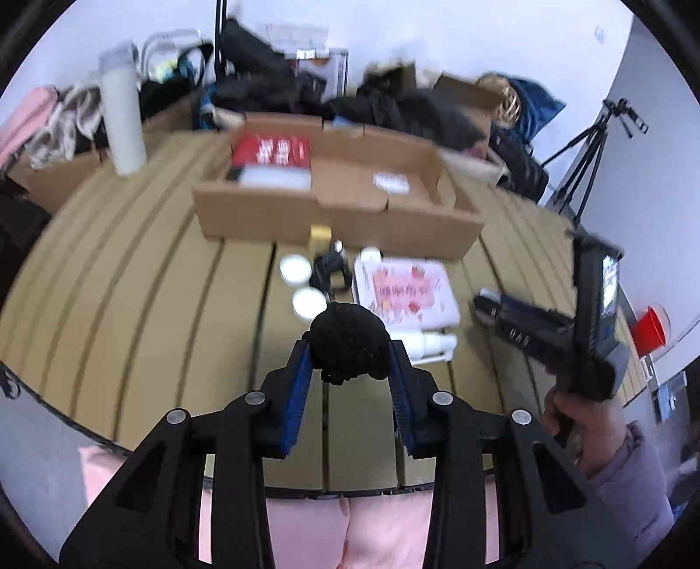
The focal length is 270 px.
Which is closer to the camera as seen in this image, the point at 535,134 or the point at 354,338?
the point at 354,338

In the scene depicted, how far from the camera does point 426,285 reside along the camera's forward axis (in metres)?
0.262

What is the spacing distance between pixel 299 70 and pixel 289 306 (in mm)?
745

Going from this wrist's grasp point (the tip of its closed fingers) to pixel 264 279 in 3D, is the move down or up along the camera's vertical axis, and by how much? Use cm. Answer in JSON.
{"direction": "up", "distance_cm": 3.7}

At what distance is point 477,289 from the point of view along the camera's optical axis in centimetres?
30.3

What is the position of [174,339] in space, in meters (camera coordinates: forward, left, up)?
(0.194, 0.149, -0.051)

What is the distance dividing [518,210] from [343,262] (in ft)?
1.475

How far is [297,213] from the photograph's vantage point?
0.822 ft

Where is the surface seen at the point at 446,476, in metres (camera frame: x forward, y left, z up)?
(0.046, -0.023, -0.044)

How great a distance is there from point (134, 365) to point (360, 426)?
197 millimetres

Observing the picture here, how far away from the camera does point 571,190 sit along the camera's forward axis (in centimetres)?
83.3

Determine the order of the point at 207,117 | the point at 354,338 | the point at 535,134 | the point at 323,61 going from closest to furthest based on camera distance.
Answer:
the point at 354,338 → the point at 207,117 → the point at 323,61 → the point at 535,134

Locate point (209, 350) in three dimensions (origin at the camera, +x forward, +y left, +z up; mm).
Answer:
(197, 115, -57)

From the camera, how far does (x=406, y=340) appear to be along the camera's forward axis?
216 millimetres

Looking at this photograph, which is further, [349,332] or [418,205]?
[418,205]

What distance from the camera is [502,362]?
24.5 cm

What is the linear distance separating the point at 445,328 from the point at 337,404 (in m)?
0.133

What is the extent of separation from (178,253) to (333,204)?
17.4 centimetres

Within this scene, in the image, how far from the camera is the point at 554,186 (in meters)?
0.926

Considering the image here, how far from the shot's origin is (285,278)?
0.251 m

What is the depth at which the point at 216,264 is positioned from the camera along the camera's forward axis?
250 mm

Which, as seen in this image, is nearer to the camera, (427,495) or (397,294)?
(427,495)

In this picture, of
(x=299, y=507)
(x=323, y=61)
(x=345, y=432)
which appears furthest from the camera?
(x=323, y=61)

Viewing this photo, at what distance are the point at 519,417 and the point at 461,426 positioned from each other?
20 mm

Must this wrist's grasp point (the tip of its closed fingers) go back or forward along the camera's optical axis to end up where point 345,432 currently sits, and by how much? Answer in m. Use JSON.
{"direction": "forward", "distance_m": 0.051}

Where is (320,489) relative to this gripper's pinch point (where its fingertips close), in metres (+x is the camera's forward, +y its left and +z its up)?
(0.019, 0.019, -0.115)

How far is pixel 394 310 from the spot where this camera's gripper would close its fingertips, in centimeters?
11.8
